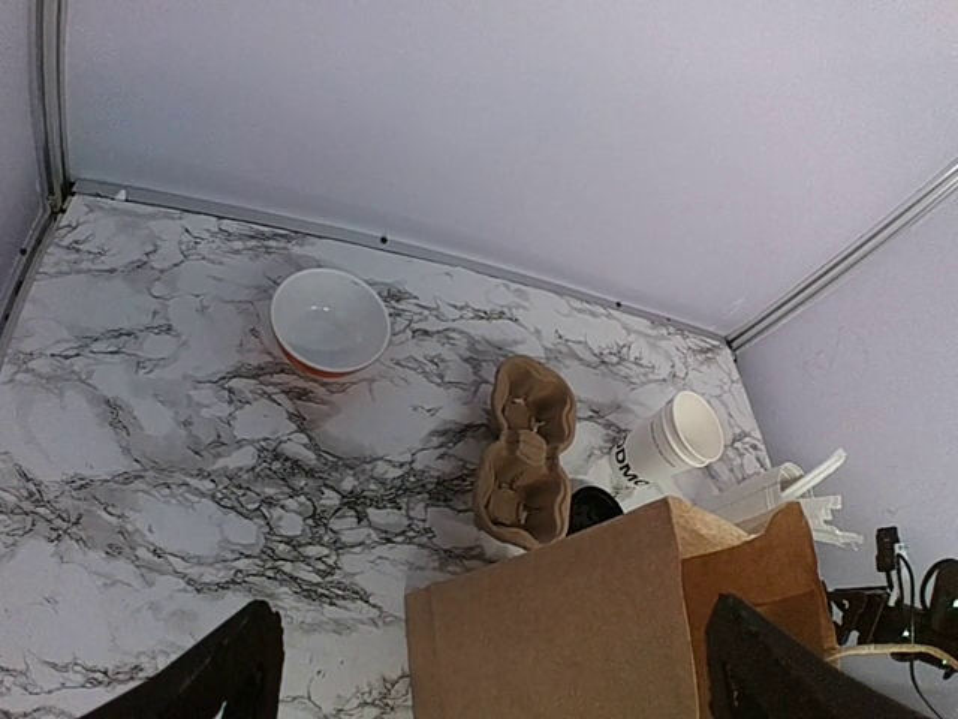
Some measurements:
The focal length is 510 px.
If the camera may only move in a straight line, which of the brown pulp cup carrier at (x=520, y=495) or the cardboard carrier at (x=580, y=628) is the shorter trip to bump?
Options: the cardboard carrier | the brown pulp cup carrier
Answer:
the cardboard carrier
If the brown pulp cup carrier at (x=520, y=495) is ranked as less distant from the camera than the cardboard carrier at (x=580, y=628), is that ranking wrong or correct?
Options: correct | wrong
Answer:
wrong
